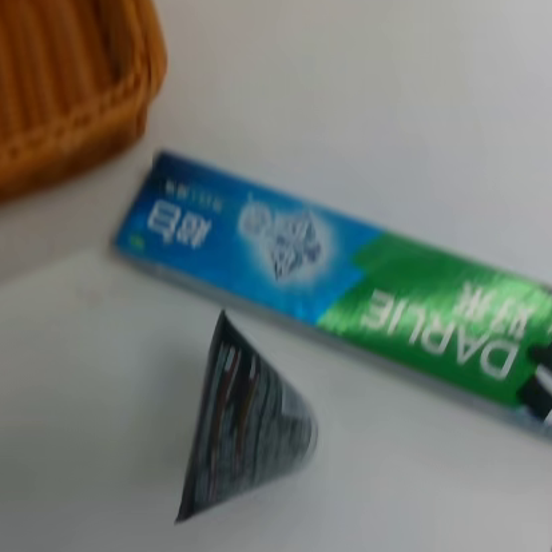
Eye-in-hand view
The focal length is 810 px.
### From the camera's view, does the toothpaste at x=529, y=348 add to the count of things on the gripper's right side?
yes

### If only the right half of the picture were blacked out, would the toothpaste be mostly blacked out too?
yes

